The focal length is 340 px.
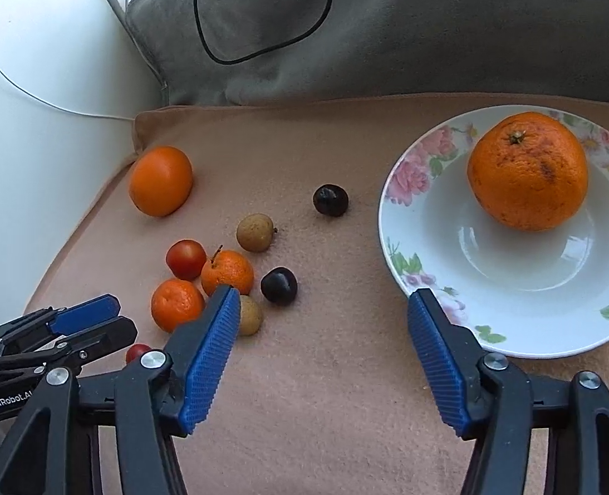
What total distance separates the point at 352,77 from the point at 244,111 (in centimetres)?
16.6

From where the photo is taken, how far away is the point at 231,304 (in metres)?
0.113

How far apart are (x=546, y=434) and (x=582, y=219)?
4.99 inches

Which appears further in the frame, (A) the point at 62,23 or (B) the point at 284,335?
(A) the point at 62,23

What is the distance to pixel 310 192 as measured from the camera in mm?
273

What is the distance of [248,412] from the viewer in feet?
0.605

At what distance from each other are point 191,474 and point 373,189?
0.765 feet

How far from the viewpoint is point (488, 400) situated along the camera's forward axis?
68 mm

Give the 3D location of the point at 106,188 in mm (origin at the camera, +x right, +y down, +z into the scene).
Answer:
(-287, -76, 429)

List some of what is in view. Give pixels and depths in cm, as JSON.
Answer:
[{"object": "floral plate", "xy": [530, 319], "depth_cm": 13.9}]

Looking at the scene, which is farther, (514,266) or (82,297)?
(82,297)

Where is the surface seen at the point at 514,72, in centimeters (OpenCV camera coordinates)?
(16.5, -13.3, 20.6)

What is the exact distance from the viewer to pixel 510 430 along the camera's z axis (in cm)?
5.4

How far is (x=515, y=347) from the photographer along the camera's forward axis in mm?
125

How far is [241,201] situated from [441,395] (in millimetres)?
250

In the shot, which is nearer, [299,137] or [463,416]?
[463,416]

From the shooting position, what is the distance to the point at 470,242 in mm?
189

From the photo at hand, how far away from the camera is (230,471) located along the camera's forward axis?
0.164m
